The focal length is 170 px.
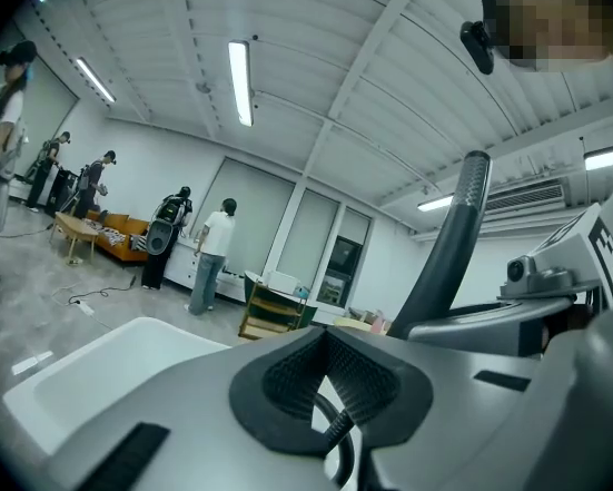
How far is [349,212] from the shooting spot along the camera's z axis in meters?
3.54

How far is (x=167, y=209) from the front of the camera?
1.88 m

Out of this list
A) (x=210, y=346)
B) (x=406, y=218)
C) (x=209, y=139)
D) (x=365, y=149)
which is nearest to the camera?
(x=210, y=346)

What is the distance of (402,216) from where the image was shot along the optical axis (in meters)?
3.38

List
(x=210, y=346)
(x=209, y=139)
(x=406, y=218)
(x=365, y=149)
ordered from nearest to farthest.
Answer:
(x=210, y=346) → (x=365, y=149) → (x=209, y=139) → (x=406, y=218)

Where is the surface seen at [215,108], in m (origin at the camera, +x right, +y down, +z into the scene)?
(-1.491, -2.176, 2.095)

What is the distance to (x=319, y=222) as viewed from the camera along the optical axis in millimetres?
3387

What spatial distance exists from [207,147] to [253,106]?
4.946 feet

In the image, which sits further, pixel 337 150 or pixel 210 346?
pixel 337 150

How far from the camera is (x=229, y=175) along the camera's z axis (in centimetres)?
301.4

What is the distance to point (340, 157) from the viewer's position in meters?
2.51

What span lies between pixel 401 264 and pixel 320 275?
1955mm

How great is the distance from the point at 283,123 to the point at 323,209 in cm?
179.4

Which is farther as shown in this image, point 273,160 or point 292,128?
point 273,160

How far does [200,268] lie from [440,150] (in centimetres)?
331.5

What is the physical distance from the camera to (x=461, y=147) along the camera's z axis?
4.363 ft

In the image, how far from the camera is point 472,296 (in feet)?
6.83

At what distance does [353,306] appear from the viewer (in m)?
3.23

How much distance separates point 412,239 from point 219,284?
4297mm

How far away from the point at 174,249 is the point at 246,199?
153.7cm

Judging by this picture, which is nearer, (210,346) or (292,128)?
(210,346)

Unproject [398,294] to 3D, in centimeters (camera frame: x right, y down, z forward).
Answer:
(212.5, 114.0, 345.7)

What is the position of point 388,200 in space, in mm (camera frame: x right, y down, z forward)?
(1583, -874, 2969)
